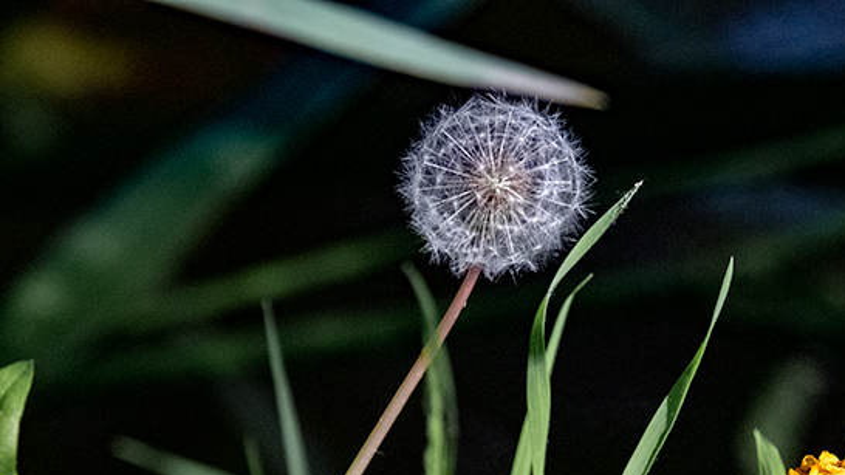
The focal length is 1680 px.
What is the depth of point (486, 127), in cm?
41.8
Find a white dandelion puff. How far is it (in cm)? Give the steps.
Position in the image: (494, 186)
Edges: (401, 195), (588, 175)
Apparent span = √((588 - 401)² + (195 - 175)²) = 188 px
True span ≈ 4.7 cm
Depth = focal length × true span / apparent span = 1680 × 4.7 / 188 = 42.0 cm
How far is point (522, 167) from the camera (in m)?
0.419
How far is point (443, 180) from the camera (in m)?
0.420
